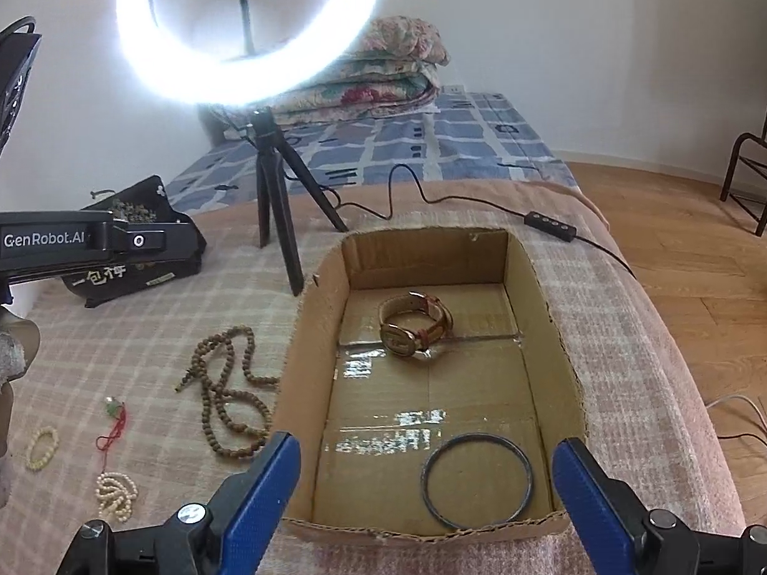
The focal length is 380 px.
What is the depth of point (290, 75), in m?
0.285
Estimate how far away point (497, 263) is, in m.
0.360
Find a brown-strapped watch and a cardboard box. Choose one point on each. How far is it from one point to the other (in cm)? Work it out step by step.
Brown-strapped watch: at (404, 342), depth ≈ 30.2 cm
Cardboard box: at (369, 413), depth ≈ 27.7 cm
Gap across the image ≈ 5.7 cm
Depth gap = 30.2 - 27.7 = 2.5 cm
Distance = √(gap across the image² + depth gap²) = √(5.7² + 2.5²) = 6.2 cm
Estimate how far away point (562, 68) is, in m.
1.245
